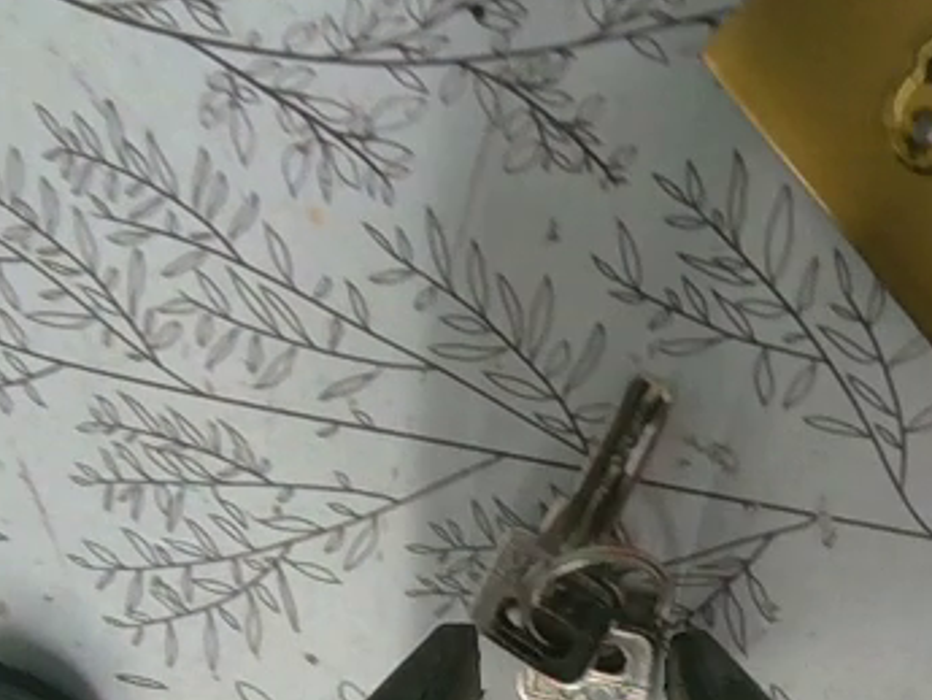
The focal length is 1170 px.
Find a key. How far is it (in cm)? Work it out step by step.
Position in the image: (571, 582)
Endpoints: (563, 502), (666, 585)
Size in pixels = √((666 - 563)² + (585 - 502)²) = 132 px
Real size ≈ 1.7 cm
Depth = focal length × real size / size in pixels = 1170 × 1.7 / 132 = 15.1 cm
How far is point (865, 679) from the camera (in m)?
0.149
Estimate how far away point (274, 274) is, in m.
0.146
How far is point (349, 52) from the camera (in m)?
0.134
